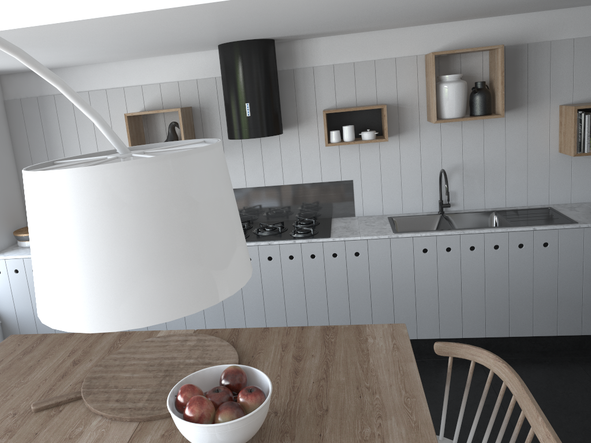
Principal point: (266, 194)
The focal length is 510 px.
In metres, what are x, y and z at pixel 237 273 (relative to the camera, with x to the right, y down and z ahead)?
(-0.06, 0.16, 1.01)

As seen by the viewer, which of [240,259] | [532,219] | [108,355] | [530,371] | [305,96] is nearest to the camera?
[240,259]

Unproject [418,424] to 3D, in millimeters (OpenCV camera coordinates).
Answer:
(462, 696, 1541)

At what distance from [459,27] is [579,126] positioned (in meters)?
1.07

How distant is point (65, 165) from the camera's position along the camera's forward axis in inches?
39.3

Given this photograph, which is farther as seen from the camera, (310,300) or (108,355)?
(310,300)

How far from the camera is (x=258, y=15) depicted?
250cm

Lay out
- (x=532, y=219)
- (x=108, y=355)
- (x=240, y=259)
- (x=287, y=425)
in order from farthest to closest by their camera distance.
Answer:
(x=532, y=219), (x=108, y=355), (x=287, y=425), (x=240, y=259)

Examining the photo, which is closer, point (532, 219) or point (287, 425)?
point (287, 425)

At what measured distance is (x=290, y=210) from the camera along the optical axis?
4.12 metres

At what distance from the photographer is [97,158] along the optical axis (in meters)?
1.03

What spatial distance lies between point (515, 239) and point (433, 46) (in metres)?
1.49

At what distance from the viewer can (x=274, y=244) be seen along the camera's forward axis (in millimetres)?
3605

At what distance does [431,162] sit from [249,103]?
1.47 m

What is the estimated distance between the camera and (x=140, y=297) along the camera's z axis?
88 centimetres

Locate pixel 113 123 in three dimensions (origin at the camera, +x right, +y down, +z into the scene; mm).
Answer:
(-1254, -583, 4183)

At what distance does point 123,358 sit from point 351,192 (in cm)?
240

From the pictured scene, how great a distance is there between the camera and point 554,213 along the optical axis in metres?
3.59

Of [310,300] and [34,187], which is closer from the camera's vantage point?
[34,187]

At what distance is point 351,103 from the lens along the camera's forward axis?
3.89 metres

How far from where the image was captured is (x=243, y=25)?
2785mm

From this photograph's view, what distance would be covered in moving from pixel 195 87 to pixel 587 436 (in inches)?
132

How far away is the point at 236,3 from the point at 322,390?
1547mm
